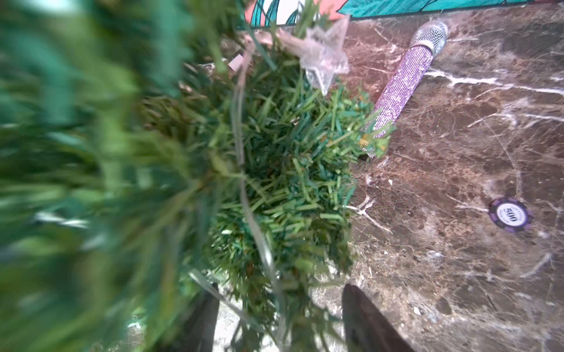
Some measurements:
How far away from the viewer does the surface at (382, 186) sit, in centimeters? 30.2 cm
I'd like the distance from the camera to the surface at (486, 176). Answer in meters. 0.270 m
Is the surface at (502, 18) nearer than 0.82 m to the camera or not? Yes
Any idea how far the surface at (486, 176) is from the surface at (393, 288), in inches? 7.6 in
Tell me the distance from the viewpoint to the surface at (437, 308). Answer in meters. 0.241 m
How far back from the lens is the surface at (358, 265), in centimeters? 27.8 cm
